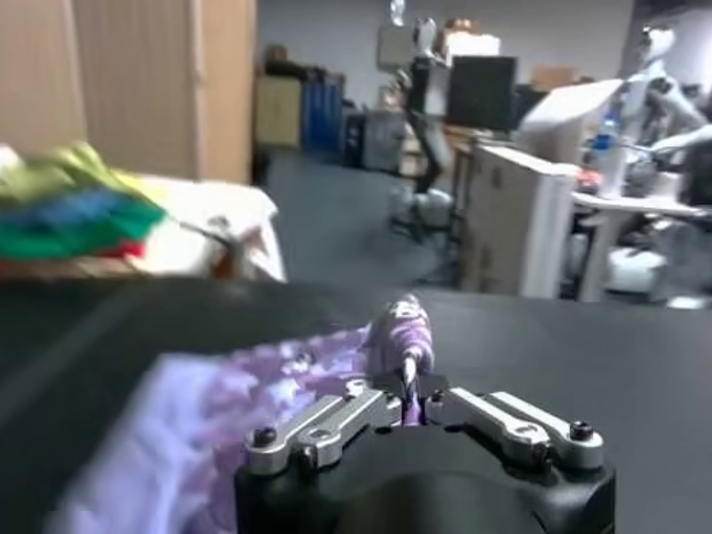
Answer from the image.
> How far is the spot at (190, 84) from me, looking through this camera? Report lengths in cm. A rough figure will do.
196
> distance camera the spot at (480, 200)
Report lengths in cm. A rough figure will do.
183
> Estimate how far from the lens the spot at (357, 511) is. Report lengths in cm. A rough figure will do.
13
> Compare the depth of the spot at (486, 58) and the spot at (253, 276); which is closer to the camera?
spot at (253, 276)
